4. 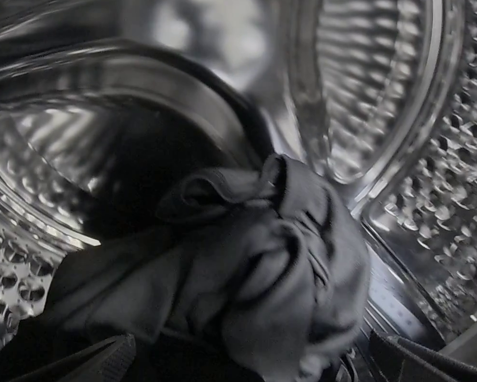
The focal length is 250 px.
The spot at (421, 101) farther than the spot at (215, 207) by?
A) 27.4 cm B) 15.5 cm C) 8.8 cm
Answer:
C
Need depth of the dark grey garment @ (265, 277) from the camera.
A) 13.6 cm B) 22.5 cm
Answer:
A
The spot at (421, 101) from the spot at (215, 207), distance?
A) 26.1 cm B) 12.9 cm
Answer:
A
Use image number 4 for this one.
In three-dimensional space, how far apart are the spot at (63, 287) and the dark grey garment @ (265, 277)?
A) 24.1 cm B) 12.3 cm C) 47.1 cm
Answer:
B
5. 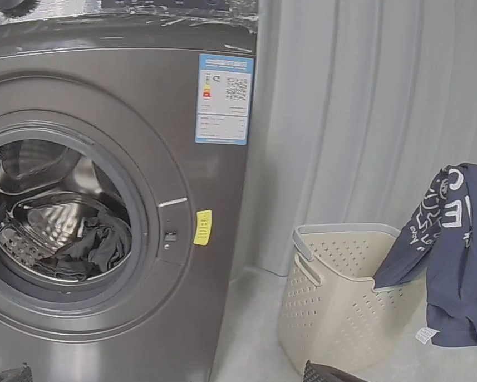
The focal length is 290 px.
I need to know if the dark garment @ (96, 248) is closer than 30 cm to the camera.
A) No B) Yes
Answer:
A
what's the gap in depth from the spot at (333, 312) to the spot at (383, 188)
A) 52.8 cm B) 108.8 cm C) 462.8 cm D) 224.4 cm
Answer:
A
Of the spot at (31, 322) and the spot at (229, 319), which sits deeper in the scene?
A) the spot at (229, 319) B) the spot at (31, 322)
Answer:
A
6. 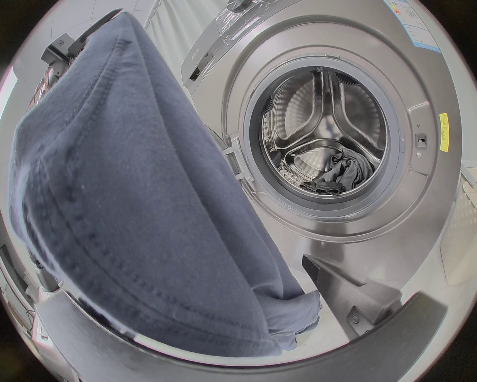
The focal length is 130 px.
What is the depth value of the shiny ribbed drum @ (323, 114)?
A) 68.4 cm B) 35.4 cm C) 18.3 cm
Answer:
B
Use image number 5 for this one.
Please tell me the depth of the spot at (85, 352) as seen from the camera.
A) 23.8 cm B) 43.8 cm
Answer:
B
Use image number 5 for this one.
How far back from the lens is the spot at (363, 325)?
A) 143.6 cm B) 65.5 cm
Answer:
B
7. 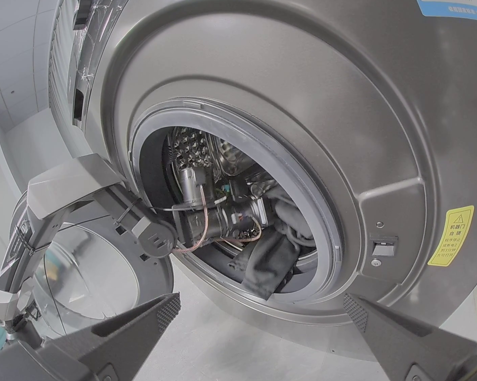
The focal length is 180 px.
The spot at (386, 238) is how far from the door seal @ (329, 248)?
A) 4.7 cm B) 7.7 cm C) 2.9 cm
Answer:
A
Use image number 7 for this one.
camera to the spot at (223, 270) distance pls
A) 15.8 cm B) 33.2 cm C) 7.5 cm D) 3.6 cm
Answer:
B
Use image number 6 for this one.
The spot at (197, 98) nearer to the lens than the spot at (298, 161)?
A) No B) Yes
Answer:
B
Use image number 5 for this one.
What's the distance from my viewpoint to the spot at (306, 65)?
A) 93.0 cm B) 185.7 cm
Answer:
A
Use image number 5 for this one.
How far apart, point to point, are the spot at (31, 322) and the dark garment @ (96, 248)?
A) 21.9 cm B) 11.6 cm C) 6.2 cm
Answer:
A
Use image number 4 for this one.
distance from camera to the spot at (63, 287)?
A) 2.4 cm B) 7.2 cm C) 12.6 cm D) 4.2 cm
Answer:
C
